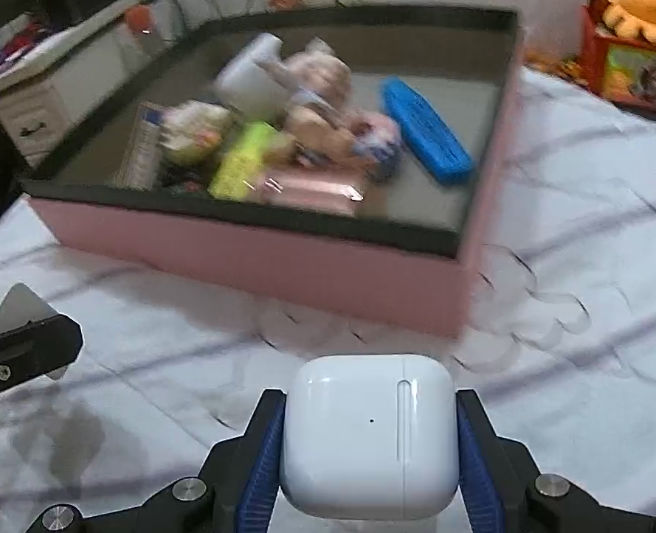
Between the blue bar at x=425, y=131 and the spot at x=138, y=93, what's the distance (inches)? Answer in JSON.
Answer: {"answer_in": 9.2}
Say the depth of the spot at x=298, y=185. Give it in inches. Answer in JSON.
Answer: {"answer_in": 7.4}
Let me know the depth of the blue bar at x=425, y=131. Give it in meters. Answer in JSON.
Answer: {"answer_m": 0.249}
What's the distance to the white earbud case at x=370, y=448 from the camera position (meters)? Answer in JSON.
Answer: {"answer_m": 0.093}
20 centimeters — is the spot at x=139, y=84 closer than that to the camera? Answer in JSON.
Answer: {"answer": false}
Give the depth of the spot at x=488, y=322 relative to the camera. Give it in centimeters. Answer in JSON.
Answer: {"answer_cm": 17.9}
